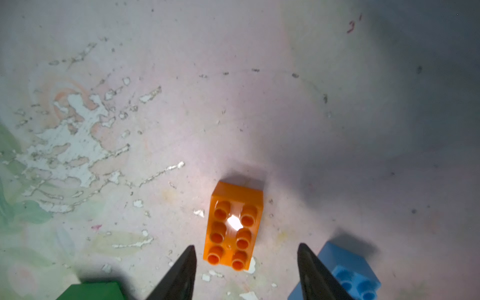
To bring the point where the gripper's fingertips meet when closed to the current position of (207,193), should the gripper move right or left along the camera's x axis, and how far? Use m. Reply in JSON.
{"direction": "left", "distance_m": 0.026}

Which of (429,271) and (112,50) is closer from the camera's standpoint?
(112,50)

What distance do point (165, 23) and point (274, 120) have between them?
7.9cm

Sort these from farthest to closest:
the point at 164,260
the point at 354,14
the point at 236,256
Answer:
the point at 164,260
the point at 236,256
the point at 354,14

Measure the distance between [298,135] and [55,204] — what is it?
19.5 cm

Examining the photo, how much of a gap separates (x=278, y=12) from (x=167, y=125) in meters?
0.09

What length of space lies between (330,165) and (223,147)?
6.9 cm

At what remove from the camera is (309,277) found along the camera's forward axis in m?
0.08

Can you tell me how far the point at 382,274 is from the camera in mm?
126

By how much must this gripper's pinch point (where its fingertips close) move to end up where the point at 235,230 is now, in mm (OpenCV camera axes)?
(-5, -7, 10)

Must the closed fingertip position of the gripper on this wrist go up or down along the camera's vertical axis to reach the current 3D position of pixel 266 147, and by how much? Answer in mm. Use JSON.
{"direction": "up", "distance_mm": 55}

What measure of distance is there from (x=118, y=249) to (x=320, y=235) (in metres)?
0.17

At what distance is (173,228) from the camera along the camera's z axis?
0.433ft

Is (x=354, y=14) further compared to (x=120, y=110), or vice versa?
(x=120, y=110)

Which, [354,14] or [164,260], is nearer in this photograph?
[354,14]

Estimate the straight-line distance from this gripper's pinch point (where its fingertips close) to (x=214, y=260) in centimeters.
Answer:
2.7

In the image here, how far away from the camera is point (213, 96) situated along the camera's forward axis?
4.02 inches

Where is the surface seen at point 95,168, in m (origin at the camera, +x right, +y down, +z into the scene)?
(-0.108, 0.009, 0.123)

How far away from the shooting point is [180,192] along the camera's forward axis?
123 mm

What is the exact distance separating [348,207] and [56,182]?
21.5 centimetres

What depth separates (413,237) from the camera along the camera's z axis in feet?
0.38

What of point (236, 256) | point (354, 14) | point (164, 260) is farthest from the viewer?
point (164, 260)

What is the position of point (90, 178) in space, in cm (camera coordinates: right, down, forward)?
(-11.4, 1.6, 12.6)

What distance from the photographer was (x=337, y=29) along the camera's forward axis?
0.09 m

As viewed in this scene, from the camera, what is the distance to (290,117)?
10.1cm

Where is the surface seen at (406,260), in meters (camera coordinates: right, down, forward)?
(0.117, 0.070, 0.120)

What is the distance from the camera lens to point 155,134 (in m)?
0.11
